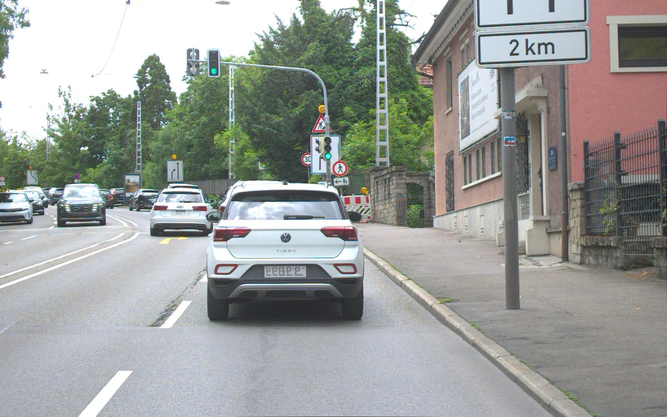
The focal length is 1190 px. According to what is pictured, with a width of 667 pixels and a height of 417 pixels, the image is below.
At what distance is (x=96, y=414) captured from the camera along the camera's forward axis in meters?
7.94

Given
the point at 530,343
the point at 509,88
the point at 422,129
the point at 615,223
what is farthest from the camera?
the point at 422,129

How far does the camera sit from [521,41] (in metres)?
12.9

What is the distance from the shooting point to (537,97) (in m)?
22.0

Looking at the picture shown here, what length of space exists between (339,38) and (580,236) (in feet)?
119

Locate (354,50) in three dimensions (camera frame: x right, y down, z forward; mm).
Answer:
(1087, -7187, 55915)

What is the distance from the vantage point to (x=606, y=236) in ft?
63.5

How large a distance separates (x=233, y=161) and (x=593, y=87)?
2334 inches

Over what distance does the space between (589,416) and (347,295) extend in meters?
5.27

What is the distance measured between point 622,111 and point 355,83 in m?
35.2

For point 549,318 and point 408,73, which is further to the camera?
point 408,73

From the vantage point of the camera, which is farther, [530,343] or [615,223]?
[615,223]

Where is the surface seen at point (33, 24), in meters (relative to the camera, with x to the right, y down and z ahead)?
(-15.97, -9.59, 63.75)

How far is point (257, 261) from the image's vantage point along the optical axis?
12406 mm

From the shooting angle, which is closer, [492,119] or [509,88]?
[509,88]

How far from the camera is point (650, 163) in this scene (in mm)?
20165

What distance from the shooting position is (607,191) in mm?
18856

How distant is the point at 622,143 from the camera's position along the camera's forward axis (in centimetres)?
2012

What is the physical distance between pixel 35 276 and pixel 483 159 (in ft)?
47.1

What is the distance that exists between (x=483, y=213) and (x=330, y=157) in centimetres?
1927

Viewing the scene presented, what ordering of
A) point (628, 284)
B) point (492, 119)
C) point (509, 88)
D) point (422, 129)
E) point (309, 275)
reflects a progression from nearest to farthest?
point (309, 275) → point (628, 284) → point (509, 88) → point (492, 119) → point (422, 129)

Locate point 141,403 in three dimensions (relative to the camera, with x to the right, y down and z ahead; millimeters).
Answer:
(-1323, 1384, 8320)

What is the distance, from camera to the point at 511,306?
45.0ft
